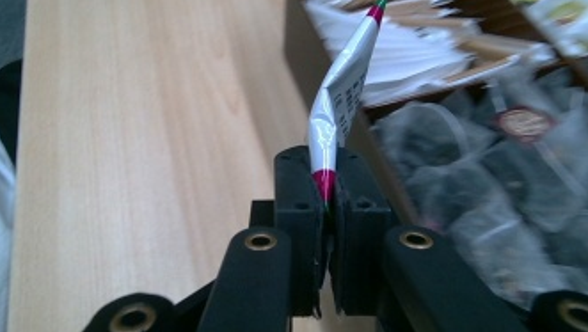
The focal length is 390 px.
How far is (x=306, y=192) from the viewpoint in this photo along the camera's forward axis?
8.8cm

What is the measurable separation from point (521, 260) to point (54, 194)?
0.724 ft

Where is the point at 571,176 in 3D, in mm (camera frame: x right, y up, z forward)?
(112, -4, 158)

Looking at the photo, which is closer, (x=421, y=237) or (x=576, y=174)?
(x=421, y=237)

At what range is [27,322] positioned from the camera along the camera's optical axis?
17.1 cm

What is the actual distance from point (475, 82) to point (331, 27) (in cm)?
7.7

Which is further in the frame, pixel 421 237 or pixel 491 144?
pixel 491 144

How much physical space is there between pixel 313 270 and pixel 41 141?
8.15 inches

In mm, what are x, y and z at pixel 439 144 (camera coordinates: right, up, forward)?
(62, 9, 166)

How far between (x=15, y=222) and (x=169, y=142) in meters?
0.09

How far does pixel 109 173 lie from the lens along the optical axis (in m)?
0.21

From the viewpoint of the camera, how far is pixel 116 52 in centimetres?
25.6

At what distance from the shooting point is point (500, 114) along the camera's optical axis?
17.5 centimetres

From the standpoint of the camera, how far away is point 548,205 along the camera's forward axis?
0.505 ft

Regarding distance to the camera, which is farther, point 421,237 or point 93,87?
point 93,87

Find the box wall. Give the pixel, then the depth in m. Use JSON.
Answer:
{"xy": [295, 36], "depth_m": 0.224}

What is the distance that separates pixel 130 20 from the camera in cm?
27.2

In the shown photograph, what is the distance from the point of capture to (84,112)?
23.0 cm
